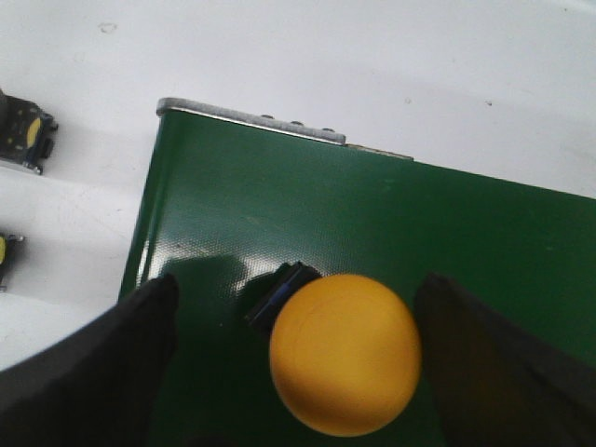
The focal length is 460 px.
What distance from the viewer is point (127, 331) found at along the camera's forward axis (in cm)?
8.4

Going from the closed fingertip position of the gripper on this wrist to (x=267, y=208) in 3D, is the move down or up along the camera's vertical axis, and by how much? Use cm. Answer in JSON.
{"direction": "up", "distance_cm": 3.2}

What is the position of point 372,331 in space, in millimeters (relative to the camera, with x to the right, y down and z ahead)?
(18, 31, 113)

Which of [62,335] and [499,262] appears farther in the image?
[62,335]

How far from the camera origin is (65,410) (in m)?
0.061

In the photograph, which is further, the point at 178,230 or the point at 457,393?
the point at 178,230

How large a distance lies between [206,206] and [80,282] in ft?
0.325

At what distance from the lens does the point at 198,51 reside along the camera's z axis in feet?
0.887

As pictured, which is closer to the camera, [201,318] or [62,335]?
[201,318]

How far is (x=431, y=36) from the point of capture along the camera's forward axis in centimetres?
29.9

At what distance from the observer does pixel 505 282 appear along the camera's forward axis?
0.669 feet

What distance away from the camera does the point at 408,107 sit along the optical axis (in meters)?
0.288

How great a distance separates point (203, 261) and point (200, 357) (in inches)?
1.44

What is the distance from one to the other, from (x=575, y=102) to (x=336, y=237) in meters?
0.221

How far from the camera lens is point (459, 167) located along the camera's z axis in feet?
0.944

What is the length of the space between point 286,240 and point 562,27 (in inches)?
10.38

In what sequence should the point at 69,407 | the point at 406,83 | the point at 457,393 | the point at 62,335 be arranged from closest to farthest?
the point at 69,407 < the point at 457,393 < the point at 62,335 < the point at 406,83

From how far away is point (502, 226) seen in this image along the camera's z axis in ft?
0.682

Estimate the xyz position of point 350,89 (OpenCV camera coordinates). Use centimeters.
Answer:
(3.2, -7.1, 28.3)

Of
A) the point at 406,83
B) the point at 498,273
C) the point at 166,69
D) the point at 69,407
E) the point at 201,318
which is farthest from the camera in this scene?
the point at 406,83

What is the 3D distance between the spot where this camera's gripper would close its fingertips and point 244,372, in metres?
0.074

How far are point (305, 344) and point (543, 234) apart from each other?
0.149 metres

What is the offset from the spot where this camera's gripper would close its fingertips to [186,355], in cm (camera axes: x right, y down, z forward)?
(-4.3, 2.5, 6.1)

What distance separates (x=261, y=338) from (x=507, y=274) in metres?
0.112

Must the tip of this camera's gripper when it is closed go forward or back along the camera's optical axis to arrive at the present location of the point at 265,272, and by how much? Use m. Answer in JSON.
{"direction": "forward", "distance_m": 0.071}

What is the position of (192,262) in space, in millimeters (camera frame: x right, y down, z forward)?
(-42, 23, 183)

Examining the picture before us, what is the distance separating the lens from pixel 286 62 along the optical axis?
27.9 cm
